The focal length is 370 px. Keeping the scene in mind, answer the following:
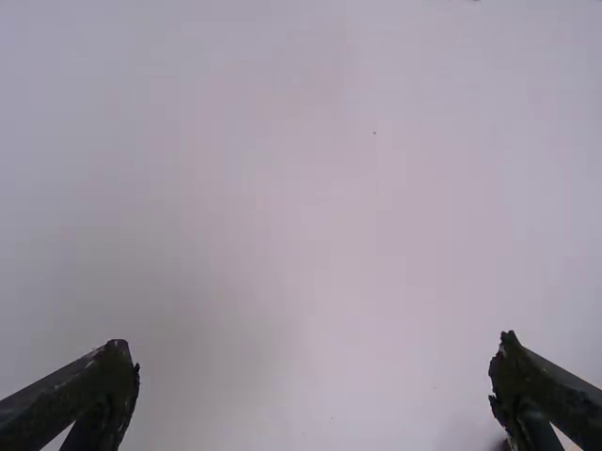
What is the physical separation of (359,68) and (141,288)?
216mm

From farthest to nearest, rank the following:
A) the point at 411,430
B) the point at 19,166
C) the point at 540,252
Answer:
the point at 540,252 > the point at 411,430 > the point at 19,166

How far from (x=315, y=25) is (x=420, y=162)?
0.13m

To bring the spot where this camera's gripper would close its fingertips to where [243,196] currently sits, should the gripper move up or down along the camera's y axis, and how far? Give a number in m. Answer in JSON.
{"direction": "up", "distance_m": 0.055}

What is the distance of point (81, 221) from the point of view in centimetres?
20.7

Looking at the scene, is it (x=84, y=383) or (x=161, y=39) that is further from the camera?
(x=161, y=39)

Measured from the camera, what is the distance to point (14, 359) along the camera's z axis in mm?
187

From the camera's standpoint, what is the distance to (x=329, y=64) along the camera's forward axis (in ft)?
0.89

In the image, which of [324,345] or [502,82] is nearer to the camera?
[324,345]

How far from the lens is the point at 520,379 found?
8.2 cm

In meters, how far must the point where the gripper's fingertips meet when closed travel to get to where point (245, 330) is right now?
0.13

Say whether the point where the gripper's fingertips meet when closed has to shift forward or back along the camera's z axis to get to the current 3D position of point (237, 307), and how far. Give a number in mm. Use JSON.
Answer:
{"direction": "forward", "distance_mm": 125}

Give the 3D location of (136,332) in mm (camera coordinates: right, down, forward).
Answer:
(-96, 57, 203)

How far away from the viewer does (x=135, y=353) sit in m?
0.20

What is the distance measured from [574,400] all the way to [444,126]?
0.25m

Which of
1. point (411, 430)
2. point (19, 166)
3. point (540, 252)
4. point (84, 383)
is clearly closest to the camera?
point (84, 383)

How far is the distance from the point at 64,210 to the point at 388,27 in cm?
26.5

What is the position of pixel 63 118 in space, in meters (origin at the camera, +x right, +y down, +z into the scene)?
(-0.145, -0.065, 0.215)

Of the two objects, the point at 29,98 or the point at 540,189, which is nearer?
the point at 29,98

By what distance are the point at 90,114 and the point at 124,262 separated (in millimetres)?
93

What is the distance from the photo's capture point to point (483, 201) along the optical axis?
0.28m

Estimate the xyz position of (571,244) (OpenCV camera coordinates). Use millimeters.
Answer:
(212, 13, 294)

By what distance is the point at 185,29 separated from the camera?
24.6 cm

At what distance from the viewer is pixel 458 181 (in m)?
0.28

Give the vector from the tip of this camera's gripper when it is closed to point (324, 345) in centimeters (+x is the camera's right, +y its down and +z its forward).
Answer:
(0.9, 3.8, 13.4)

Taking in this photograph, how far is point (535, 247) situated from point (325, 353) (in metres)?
0.19

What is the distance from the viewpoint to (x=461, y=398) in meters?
0.24
